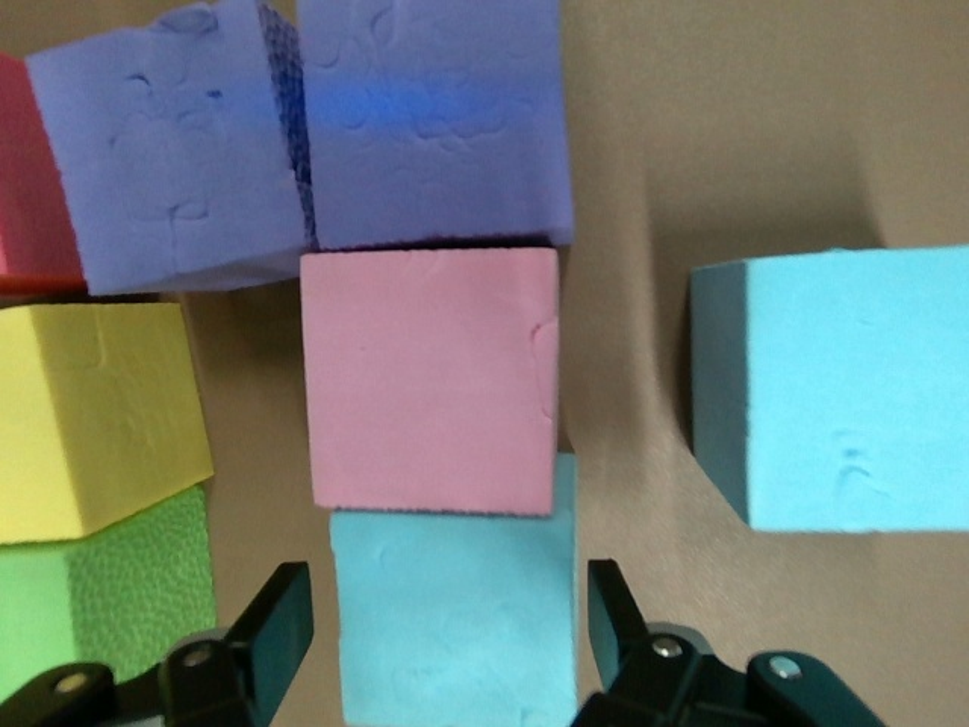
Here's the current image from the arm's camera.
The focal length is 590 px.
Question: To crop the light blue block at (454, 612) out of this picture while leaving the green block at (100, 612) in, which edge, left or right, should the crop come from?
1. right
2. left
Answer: 1.

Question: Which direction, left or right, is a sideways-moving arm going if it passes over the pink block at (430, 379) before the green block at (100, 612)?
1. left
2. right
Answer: 1.

